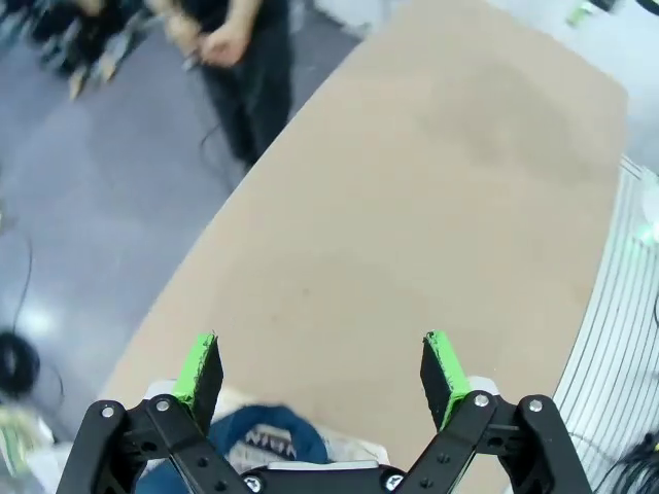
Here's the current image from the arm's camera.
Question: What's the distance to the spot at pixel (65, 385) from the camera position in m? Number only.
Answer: 1.310

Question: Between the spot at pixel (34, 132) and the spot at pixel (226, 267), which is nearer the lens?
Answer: spot at pixel (226, 267)

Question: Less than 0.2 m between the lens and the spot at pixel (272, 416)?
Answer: no

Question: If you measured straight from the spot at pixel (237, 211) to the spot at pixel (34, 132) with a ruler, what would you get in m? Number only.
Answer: 2.174

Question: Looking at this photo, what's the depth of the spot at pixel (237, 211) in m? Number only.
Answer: 0.566

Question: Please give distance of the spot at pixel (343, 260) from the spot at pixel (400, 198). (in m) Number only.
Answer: 0.133

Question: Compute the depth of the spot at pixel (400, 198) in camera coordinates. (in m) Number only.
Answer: 0.564

